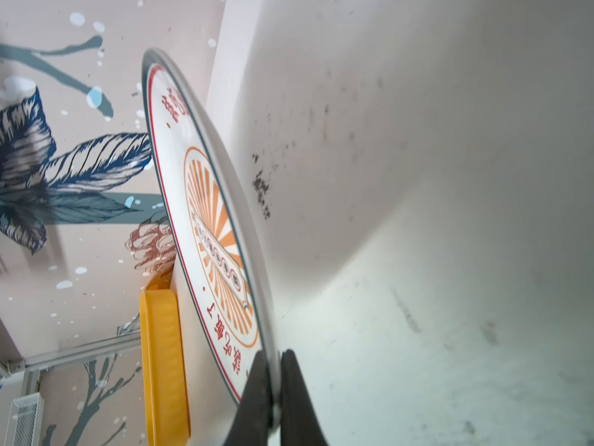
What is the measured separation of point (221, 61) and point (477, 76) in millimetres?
308

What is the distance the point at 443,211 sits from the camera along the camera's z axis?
11.4cm

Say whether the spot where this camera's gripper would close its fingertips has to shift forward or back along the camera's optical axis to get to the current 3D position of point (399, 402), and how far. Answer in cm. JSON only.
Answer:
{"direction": "forward", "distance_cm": 3.9}

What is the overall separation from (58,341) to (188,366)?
0.509 meters

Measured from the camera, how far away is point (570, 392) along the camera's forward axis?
0.289 feet

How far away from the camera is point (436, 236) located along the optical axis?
116 millimetres

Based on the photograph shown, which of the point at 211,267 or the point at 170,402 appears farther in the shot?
the point at 170,402

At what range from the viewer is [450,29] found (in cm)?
10.7

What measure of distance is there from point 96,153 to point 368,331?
1.513 feet

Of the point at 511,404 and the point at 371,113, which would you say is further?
the point at 371,113

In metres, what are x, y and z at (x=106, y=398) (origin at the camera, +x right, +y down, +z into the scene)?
(-0.589, 0.507, 0.728)

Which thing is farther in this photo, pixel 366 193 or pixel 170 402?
pixel 170 402

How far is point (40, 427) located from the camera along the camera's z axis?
58.3cm

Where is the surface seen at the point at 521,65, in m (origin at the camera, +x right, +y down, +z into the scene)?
(0.076, -0.050, 0.091)

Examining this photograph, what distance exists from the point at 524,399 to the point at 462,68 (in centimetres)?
11.7

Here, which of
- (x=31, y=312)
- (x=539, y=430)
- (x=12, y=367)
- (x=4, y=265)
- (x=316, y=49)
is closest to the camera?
(x=539, y=430)

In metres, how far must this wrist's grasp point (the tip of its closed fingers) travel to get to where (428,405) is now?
0.080

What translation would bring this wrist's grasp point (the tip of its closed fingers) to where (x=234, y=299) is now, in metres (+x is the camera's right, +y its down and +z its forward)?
(-0.027, -0.007, 0.050)

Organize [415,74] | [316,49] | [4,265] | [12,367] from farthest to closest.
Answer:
[12,367]
[4,265]
[316,49]
[415,74]

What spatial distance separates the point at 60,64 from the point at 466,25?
419mm

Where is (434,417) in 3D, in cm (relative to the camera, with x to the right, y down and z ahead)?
(6.2, 8.3, 12.0)

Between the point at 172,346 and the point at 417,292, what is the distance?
592 mm

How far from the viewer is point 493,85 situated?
0.320 ft

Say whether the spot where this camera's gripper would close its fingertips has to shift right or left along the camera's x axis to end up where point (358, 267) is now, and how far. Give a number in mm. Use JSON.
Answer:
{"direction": "right", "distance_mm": 45}

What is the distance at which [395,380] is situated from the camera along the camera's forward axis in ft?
0.442

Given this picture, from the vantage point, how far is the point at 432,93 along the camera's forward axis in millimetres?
114

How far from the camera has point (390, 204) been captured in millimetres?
133
